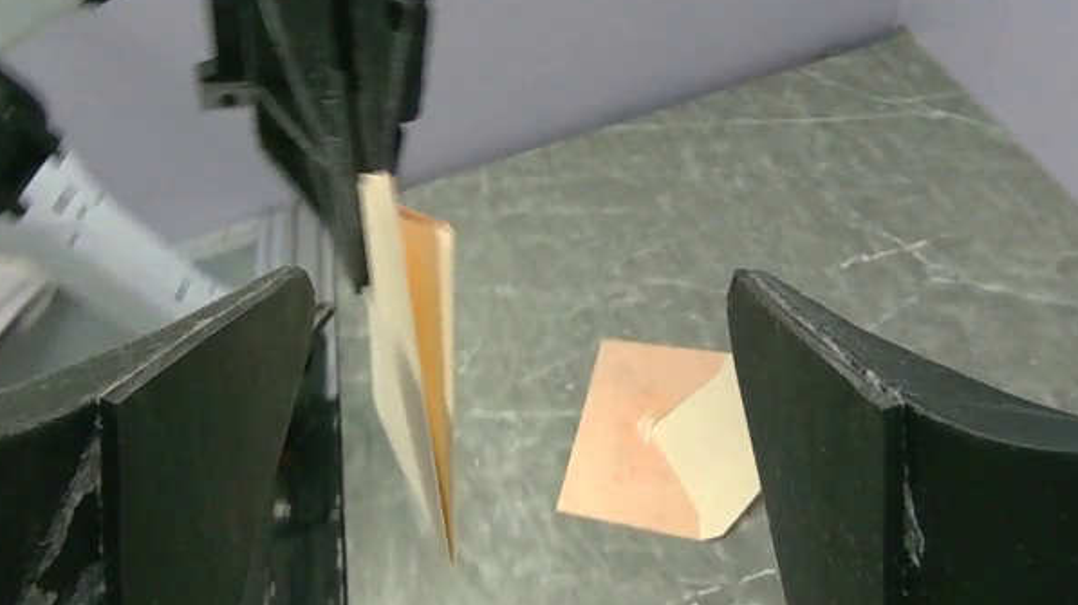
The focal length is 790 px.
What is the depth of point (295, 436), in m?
0.713
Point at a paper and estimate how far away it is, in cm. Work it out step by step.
Location: (645, 481)
Opposite edges: (650, 530), (689, 350)
Apparent span = sqrt((689 - 650)**2 + (530 - 350)**2) = 184 px
True span ~ 15.7 cm
Distance from the camera = focal length * true span / apparent span = 790 * 15.7 / 184 = 67.4 cm
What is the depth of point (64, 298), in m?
0.891
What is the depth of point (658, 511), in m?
0.603
